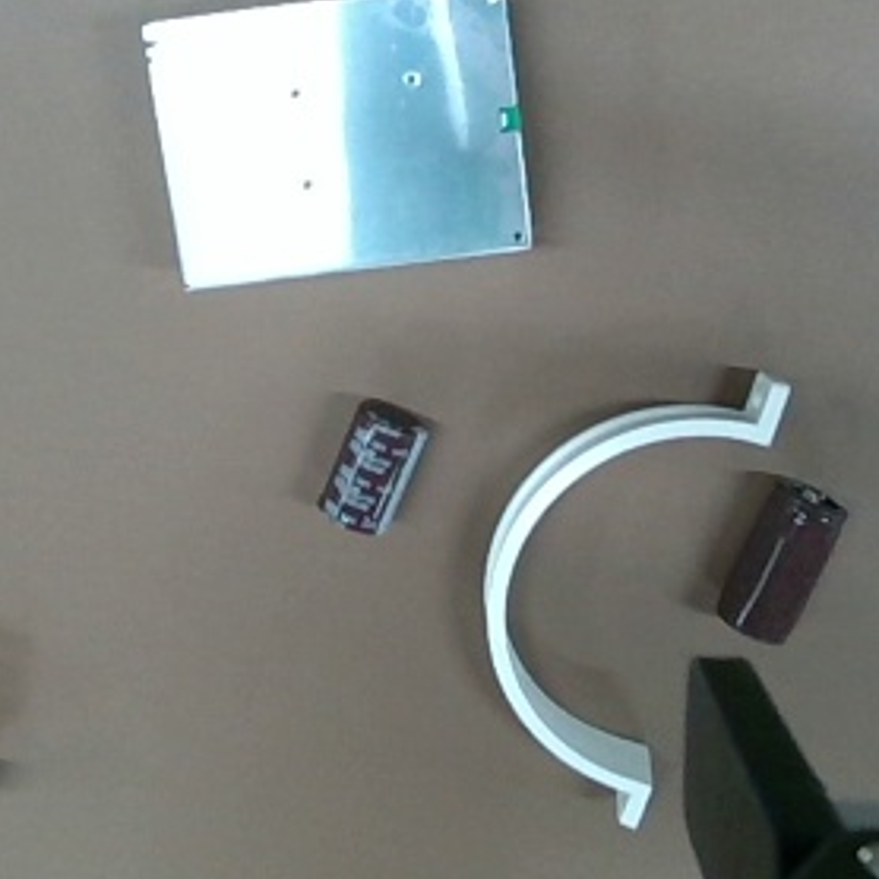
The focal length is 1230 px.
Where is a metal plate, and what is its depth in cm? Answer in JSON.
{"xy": [339, 134], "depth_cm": 44.3}
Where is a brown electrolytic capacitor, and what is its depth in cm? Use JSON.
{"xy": [782, 561], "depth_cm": 48.2}
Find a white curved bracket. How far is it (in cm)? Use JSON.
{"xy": [621, 766], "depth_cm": 50.8}
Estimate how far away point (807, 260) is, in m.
0.488
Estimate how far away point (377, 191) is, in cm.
44.7
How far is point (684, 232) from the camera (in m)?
0.487
